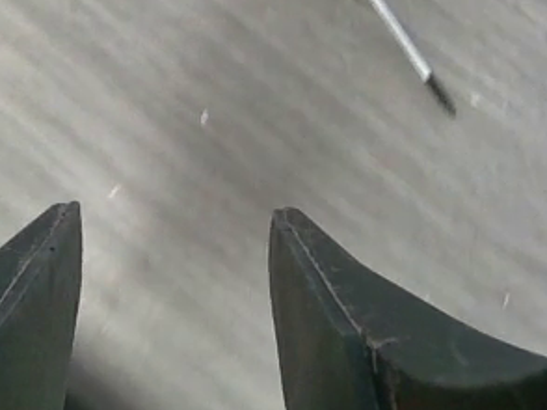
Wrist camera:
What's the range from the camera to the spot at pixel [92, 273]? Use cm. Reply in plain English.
The camera is separated from the spot at pixel [92, 273] by 22.4 cm.
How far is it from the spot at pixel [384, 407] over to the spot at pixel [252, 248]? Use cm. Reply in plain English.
The segment joining the spot at pixel [384, 407] and the spot at pixel [252, 248] has a length of 15.8 cm.
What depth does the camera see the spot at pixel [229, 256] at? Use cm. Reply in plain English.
The distance between the lens and the spot at pixel [229, 256] is 22.5 cm.
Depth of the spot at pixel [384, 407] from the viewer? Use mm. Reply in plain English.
In this image, the depth of the spot at pixel [384, 407] is roughly 68 mm.
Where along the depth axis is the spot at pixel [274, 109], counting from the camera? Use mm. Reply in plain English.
The spot at pixel [274, 109] sits 219 mm from the camera.
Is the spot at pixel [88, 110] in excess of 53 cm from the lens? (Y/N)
N
